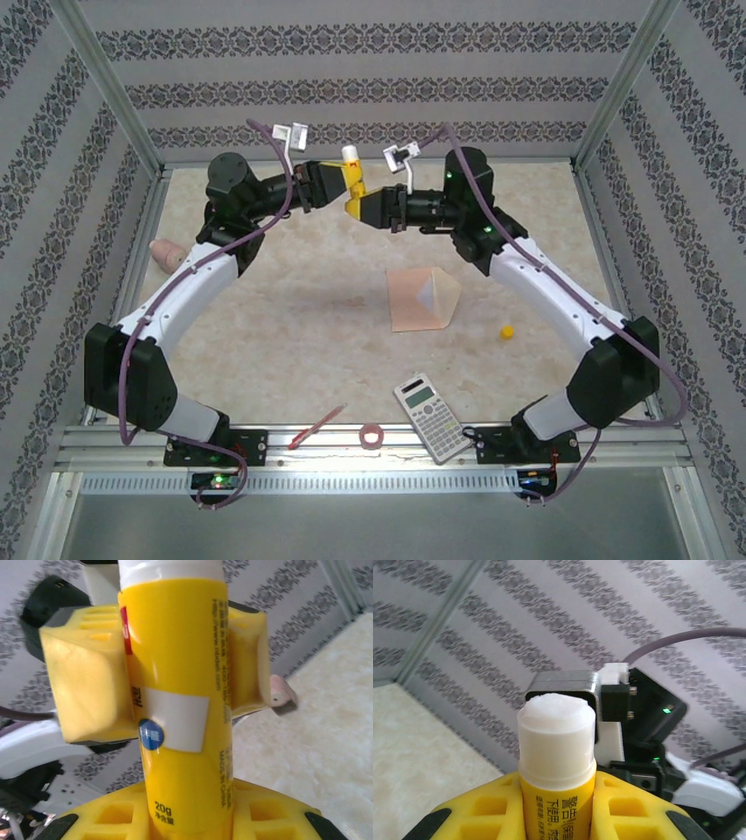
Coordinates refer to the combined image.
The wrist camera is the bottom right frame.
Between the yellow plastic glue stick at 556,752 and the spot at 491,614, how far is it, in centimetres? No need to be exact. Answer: Around 73 centimetres
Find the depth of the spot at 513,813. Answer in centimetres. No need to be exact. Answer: Around 6 centimetres
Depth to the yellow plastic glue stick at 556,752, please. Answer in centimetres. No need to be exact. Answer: Around 6 centimetres
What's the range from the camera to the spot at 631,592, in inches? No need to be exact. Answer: Around 25 inches
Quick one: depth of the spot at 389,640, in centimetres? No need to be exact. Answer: Around 63 centimetres
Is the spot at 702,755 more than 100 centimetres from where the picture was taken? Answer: No
